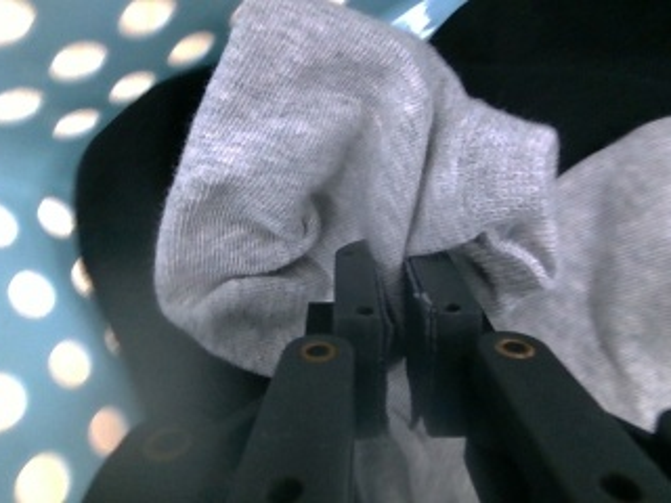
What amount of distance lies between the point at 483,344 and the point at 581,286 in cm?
5.1

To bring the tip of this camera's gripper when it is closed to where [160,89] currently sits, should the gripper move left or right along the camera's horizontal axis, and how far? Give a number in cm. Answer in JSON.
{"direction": "left", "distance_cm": 4.7}

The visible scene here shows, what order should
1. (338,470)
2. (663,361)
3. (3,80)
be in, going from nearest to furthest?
(338,470) → (3,80) → (663,361)

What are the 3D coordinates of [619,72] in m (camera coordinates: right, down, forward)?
(0.068, -0.043, 0.106)

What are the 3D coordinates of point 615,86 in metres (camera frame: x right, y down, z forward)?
(0.067, -0.039, 0.106)

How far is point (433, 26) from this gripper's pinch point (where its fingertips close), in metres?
0.065

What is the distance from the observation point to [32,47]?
0.072m

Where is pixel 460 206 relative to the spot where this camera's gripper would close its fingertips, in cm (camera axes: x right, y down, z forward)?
(1.1, -1.5, -2.9)

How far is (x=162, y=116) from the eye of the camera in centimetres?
10.2

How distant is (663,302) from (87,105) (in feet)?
0.418

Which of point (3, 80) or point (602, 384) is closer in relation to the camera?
point (3, 80)

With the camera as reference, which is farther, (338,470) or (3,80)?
(3,80)

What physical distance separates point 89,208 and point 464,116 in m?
0.081

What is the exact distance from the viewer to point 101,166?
10.2 centimetres

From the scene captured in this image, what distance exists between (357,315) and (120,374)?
0.162 feet

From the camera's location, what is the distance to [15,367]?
0.077 m

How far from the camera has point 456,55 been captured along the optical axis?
115 millimetres

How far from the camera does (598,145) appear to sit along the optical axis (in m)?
0.107

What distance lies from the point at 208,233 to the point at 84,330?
0.112 feet

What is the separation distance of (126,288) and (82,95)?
39 millimetres

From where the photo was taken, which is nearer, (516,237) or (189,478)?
(189,478)

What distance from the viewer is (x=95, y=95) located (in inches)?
3.58

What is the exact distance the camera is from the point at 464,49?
0.114 metres

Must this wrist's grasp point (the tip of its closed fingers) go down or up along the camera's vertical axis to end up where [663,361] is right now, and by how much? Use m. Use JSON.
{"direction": "down", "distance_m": 0.018}

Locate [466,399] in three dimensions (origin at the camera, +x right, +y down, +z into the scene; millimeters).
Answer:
(23, 26, 78)

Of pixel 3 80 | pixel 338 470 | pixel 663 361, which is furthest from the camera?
pixel 663 361

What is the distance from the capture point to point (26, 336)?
0.081m
